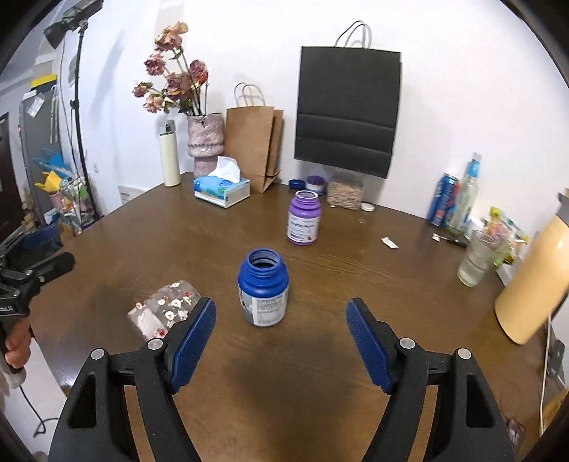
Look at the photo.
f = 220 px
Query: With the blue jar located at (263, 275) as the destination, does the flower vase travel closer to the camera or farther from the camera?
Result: closer
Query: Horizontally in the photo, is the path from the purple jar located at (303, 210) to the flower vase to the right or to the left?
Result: left
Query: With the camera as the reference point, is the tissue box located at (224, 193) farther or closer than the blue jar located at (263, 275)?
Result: farther
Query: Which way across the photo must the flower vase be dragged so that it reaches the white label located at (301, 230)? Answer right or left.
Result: right
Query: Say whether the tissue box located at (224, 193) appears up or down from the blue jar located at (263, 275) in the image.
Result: up
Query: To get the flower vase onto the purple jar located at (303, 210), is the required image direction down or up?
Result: down
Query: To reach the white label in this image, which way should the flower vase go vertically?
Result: down
